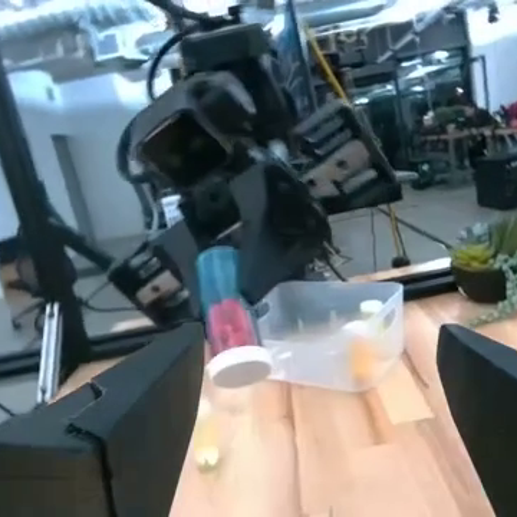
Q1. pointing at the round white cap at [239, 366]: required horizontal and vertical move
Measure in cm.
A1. 2.9 centimetres to the left, 5.4 centimetres down.

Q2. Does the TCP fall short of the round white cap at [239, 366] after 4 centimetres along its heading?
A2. Yes.

